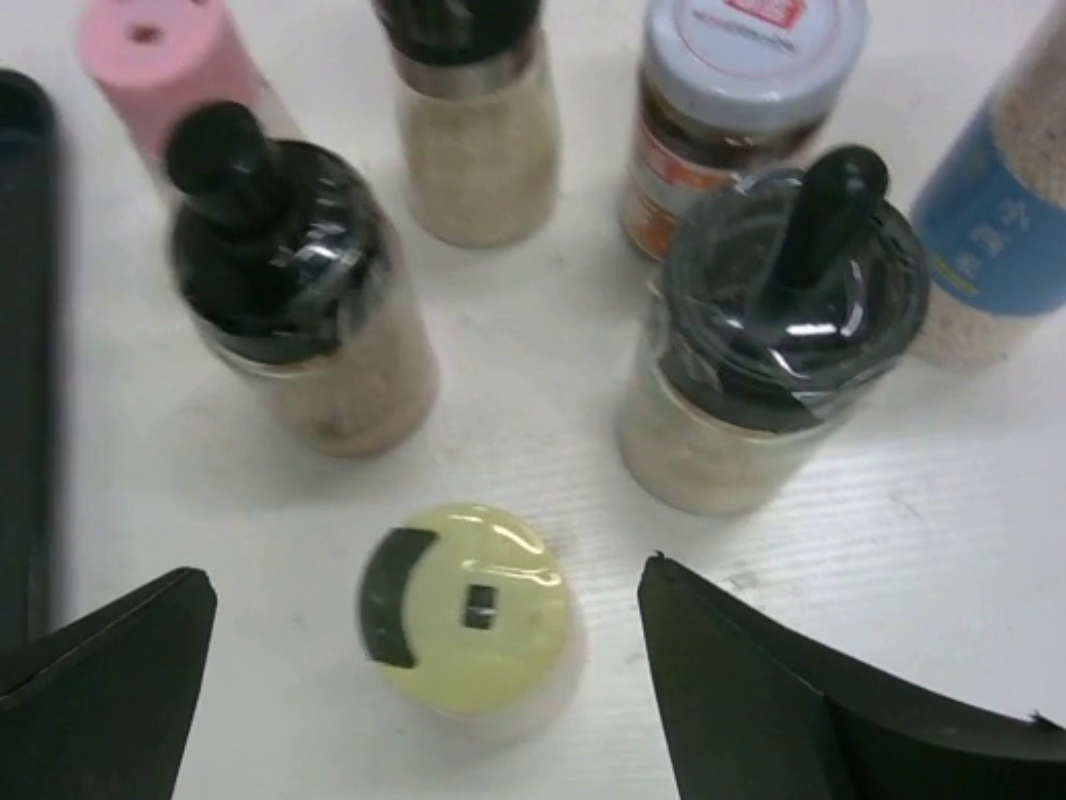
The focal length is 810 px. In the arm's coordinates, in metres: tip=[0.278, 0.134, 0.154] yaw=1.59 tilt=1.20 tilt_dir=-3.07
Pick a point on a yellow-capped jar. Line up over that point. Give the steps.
Yellow-capped jar: pixel (468, 614)
Spot straight below the gripper: (447, 610)
Offset right in the picture ≈ 0.004 m
Offset up in the picture ≈ -0.001 m
Picture right, in the arm's axes = (cos(yaw), sin(yaw)) = (cos(1.59), sin(1.59)) = (-0.019, 1.000)
Picture up, in the arm's axes = (-sin(yaw), cos(yaw)) = (-1.000, -0.019)
Move = offset right × picture right + offset up × picture up = 0.004 × (-0.019, 1.000) + (-0.001) × (-1.000, -0.019) = (0.001, 0.004) m
Target = tip + move = (0.278, 0.134) + (0.001, 0.004) = (0.279, 0.138) m
Distance to move = √(0.001² + 0.004²) = 0.004 m
Already lined up (within 0.02 m)? 0.004 < 0.02, so yes
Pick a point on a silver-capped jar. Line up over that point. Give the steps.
Silver-capped jar: pixel (745, 85)
Spot straight below the gripper: (447, 610)
Offset right in the picture ≈ 0.083 m
Offset up in the picture ≈ 0.144 m
Picture right, in the arm's axes = (cos(yaw), sin(yaw)) = (cos(1.59), sin(1.59)) = (-0.019, 1.000)
Picture up, in the arm's axes = (-sin(yaw), cos(yaw)) = (-1.000, -0.019)
Move = offset right × picture right + offset up × picture up = 0.083 × (-0.019, 1.000) + 0.144 × (-1.000, -0.019) = (-0.146, 0.080) m
Target = tip + move = (0.278, 0.134) + (-0.146, 0.080) = (0.132, 0.214) m
Distance to move = √((-0.146)² + 0.080²) = 0.166 m
Already lined up (within 0.02 m)? 0.166 ≥ 0.02, so no
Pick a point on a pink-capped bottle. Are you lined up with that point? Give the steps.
Pink-capped bottle: pixel (162, 42)
Spot straight below the gripper: (447, 610)
Offset right in the picture ≈ -0.082 m
Offset up in the picture ≈ 0.168 m
Picture right, in the arm's axes = (cos(yaw), sin(yaw)) = (cos(1.59), sin(1.59)) = (-0.019, 1.000)
Picture up, in the arm's axes = (-sin(yaw), cos(yaw)) = (-1.000, -0.019)
Move = offset right × picture right + offset up × picture up = -0.082 × (-0.019, 1.000) + 0.168 × (-1.000, -0.019) = (-0.166, -0.085) m
Target = tip + move = (0.278, 0.134) + (-0.166, -0.085) = (0.112, 0.049) m
Distance to move = √((-0.166)² + (-0.085)²) = 0.186 m
Lined up (within 0.02 m)? 0.186 ≥ 0.02, so no
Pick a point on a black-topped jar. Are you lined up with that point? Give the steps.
Black-topped jar: pixel (294, 288)
Spot straight below the gripper: (447, 610)
Offset right in the picture ≈ -0.038 m
Offset up in the picture ≈ 0.082 m
Picture right, in the arm's axes = (cos(yaw), sin(yaw)) = (cos(1.59), sin(1.59)) = (-0.019, 1.000)
Picture up, in the arm's axes = (-sin(yaw), cos(yaw)) = (-1.000, -0.019)
Move = offset right × picture right + offset up × picture up = -0.038 × (-0.019, 1.000) + 0.082 × (-1.000, -0.019) = (-0.081, -0.040) m
Target = tip + move = (0.278, 0.134) + (-0.081, -0.040) = (0.197, 0.094) m
Distance to move = √((-0.081)² + (-0.040)²) = 0.090 m
Lined up (within 0.02 m)? 0.090 ≥ 0.02, so no
